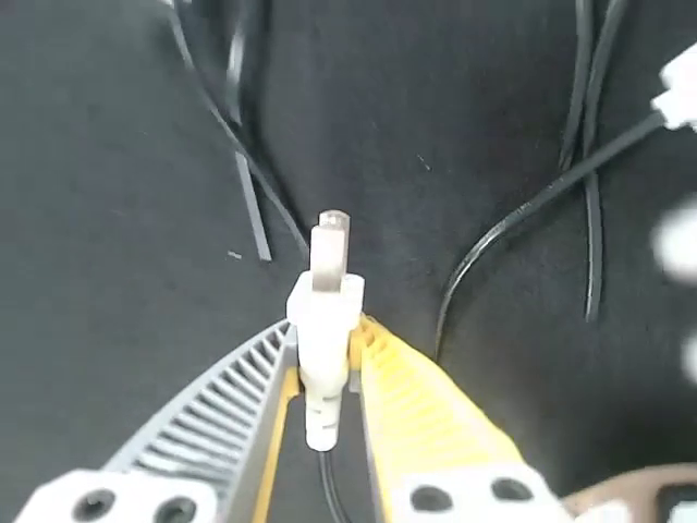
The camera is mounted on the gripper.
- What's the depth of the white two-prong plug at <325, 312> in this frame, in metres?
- 0.109 m.
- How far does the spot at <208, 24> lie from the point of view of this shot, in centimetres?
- 21.2 cm.
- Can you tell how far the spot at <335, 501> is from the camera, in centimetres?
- 23.5 cm.
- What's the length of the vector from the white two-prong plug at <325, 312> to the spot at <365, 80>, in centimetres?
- 12.4 cm.
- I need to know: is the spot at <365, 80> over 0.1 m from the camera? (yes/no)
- Yes.
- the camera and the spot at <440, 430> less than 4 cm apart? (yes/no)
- No.
